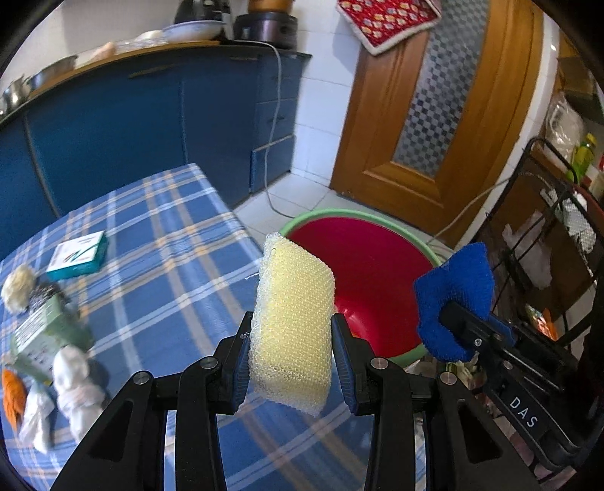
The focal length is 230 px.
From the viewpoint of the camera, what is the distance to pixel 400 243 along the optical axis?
34.6 cm

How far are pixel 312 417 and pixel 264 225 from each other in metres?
1.007

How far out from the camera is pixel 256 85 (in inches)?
29.83

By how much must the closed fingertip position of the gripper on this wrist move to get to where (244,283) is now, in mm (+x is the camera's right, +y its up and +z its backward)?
(-48, 12, -81)

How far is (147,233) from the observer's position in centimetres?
23.7

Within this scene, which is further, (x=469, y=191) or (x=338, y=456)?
(x=469, y=191)

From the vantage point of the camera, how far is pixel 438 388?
59mm

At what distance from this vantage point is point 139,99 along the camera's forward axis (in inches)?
15.80

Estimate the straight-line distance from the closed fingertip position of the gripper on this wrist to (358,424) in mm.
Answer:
101

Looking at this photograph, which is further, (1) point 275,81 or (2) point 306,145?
(2) point 306,145

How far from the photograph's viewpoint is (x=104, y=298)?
173 millimetres

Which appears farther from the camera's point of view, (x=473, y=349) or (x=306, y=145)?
(x=306, y=145)

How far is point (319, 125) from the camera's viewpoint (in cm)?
115.3

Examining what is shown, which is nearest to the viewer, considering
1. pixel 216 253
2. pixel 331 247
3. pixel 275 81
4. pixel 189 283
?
pixel 189 283

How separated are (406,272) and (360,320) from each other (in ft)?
0.545

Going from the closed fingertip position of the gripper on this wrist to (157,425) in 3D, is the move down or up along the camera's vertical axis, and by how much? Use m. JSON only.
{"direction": "down", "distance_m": 0.019}

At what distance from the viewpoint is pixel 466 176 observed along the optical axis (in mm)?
895

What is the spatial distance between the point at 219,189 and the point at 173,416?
3.110ft

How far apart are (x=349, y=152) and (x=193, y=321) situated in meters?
1.173

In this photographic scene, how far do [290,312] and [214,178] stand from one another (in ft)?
2.983

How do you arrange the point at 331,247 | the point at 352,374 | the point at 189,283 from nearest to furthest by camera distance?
the point at 352,374 < the point at 189,283 < the point at 331,247

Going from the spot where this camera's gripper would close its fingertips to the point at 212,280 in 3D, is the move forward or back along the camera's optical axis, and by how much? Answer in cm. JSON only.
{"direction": "forward", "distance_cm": 7.8}

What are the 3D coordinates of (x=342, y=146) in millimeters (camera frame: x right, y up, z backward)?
(242, 590, -1115)

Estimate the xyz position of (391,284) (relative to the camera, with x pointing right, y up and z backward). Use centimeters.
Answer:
(17.1, -4.8, -39.6)

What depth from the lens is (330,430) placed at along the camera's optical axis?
134 mm

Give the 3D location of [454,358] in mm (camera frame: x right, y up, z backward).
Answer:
(110, -70, -125)

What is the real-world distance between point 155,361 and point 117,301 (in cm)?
7.8
